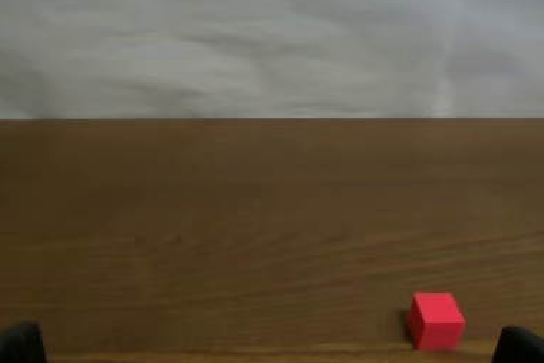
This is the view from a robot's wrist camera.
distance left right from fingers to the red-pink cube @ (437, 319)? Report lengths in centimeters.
10.3 centimeters right
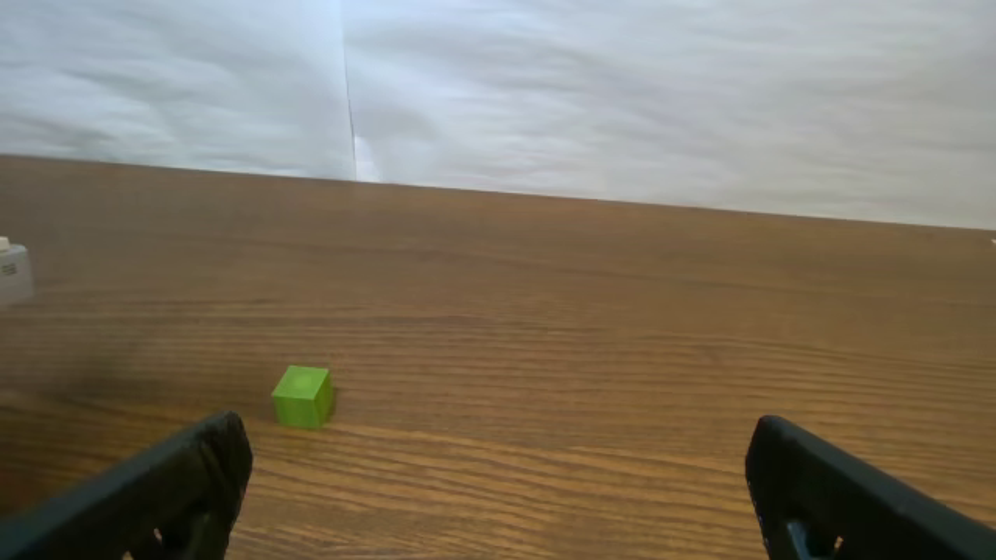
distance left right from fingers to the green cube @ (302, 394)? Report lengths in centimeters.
11.8 centimeters left
